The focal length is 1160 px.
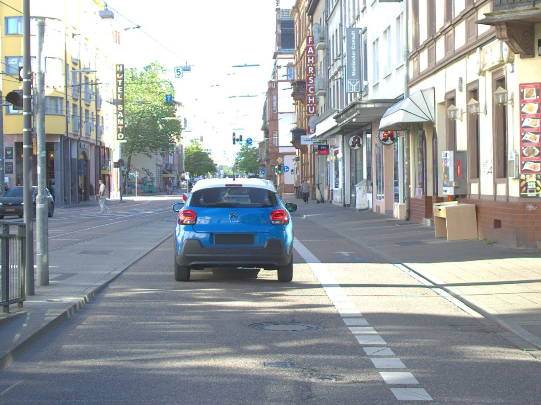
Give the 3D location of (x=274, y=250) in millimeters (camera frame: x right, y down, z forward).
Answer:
(55, 645, 15680)

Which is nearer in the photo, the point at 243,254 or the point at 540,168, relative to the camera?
the point at 243,254

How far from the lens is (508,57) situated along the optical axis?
22602 mm

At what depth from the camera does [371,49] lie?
49212 millimetres

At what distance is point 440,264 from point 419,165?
15880 millimetres

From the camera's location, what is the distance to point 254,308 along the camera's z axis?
13.9 meters

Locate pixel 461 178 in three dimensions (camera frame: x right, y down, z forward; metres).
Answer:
(4.38, -0.55, 26.58)

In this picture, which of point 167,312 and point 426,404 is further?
point 167,312

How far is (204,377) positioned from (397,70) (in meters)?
33.1

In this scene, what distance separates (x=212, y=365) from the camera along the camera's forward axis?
384 inches

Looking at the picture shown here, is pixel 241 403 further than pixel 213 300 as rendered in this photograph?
No

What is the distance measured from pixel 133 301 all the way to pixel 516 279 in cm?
581

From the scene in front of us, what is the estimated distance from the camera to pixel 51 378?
29.3ft

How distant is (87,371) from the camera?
9336 millimetres

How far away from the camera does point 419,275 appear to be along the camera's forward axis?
18.2 meters

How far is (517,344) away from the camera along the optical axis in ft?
36.9

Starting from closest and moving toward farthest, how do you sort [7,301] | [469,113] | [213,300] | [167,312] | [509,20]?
[7,301]
[167,312]
[213,300]
[509,20]
[469,113]

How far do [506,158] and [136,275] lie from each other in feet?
29.5

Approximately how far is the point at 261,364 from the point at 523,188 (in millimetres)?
13141

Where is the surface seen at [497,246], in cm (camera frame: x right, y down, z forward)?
(450, 87, 2301)

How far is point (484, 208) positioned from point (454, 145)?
224 inches

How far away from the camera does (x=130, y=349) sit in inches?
420

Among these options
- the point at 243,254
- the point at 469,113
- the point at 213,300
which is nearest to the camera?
the point at 213,300
